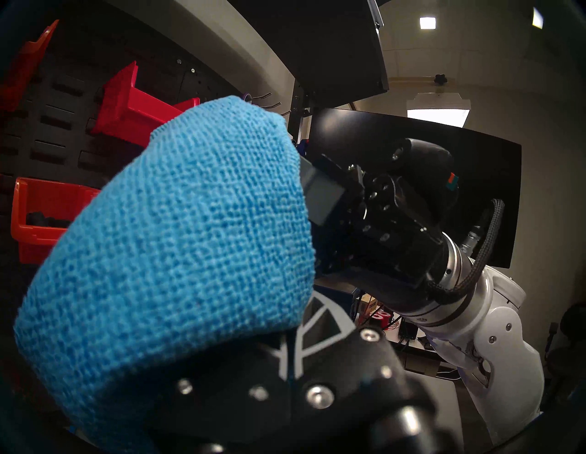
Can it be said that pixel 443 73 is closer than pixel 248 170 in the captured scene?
No

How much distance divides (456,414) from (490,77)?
2.750 m

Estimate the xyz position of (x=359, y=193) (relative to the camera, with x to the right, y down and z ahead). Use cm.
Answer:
(3.8, -1.9, 12.3)

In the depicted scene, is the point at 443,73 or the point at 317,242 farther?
the point at 443,73

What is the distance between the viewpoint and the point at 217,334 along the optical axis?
6.2 cm

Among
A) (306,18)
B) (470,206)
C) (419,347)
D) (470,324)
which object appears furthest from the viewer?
(419,347)

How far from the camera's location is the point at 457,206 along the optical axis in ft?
1.768

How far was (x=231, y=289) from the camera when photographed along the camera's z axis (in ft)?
0.212

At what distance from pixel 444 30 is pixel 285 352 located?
2.422m

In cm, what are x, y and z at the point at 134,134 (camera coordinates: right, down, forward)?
(-22.1, -13.1, 28.0)

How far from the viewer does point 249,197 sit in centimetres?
7.2

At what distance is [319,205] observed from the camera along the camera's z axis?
0.390ft

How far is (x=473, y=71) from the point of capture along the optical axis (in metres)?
1.687

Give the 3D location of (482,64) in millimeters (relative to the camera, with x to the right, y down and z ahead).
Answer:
(1743, -1503, 1533)

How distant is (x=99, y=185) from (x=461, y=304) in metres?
0.462

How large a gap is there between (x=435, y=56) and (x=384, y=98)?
0.641 meters

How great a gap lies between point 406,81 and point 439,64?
59.70 inches

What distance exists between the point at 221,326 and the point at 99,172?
37.6 cm

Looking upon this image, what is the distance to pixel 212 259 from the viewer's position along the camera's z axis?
0.206ft

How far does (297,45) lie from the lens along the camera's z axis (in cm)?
56.2

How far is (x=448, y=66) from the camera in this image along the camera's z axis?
1756 millimetres

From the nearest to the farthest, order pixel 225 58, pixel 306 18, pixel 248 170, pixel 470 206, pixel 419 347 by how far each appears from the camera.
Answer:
pixel 248 170, pixel 306 18, pixel 470 206, pixel 225 58, pixel 419 347

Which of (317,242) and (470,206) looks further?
(470,206)
